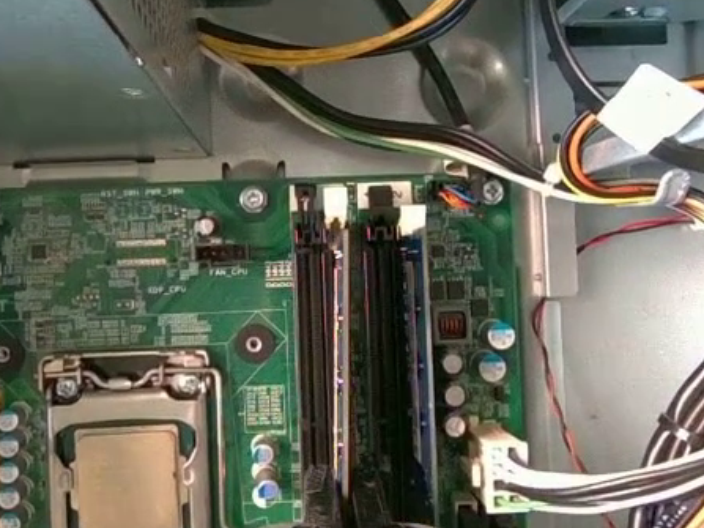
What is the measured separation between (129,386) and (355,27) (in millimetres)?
133

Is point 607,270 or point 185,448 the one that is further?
point 607,270

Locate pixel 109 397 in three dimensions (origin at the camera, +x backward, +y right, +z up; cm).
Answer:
(-17.9, -7.1, -3.9)

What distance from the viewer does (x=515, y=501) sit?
0.169m

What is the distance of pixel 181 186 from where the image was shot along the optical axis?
0.186 m

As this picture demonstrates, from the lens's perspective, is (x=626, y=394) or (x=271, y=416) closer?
(x=271, y=416)

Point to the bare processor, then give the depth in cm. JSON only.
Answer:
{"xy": [125, 481], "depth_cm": 17.8}

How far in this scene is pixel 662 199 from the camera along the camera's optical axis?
0.168 m

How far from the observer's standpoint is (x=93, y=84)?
0.112 metres

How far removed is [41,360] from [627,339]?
0.187 metres

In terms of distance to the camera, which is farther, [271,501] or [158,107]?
[271,501]

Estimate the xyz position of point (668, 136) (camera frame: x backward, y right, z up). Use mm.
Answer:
(-130, 64, 26)

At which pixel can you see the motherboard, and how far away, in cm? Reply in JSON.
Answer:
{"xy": [118, 268], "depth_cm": 18.3}

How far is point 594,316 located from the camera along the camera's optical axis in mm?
214

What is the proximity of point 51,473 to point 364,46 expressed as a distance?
0.148 metres

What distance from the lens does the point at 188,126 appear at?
6.07 inches

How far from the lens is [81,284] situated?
182 mm

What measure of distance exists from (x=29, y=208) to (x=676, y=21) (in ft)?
0.694

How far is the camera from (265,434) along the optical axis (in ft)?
0.613
